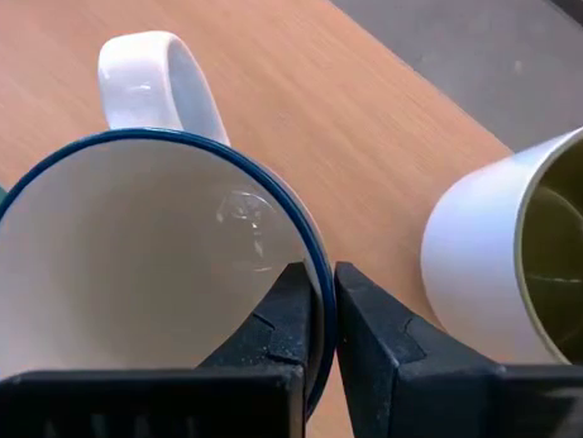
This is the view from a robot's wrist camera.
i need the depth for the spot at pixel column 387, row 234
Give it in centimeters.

The depth is 22.4 cm.

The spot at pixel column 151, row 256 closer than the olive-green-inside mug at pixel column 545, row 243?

yes

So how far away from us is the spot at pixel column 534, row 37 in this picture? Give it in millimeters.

About 1122 mm.

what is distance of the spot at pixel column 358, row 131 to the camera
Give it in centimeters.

It's 23.2 cm away.

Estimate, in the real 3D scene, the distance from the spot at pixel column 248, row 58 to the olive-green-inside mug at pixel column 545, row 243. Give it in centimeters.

Best guess: 18.9 cm.

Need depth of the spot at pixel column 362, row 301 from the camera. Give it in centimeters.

About 8.2 cm from the camera.

